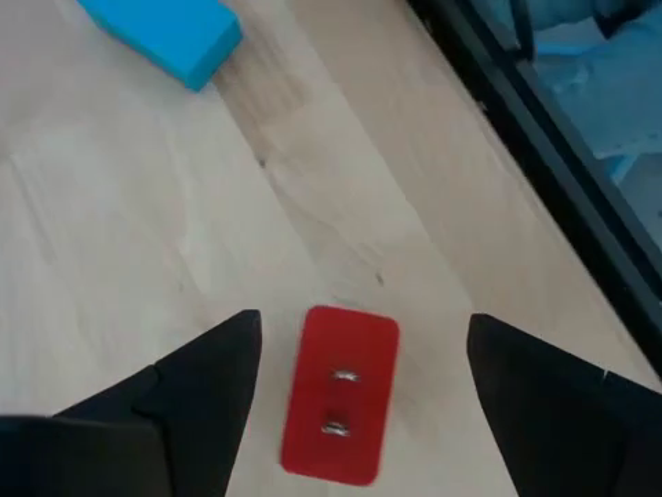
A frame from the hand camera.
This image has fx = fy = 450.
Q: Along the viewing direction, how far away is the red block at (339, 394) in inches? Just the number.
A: 4.7
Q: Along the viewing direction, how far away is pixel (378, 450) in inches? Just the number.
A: 4.6
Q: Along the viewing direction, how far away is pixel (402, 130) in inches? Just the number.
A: 7.6
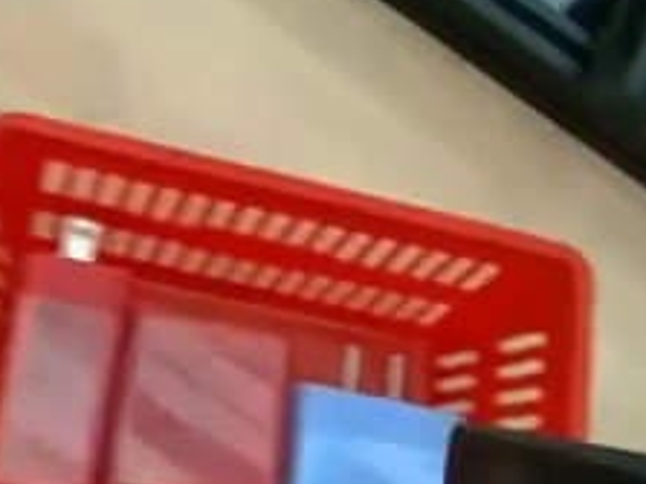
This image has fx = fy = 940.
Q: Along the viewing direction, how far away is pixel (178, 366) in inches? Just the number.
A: 9.1
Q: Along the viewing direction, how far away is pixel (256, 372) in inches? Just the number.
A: 9.4
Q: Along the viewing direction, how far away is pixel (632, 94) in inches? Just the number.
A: 12.4
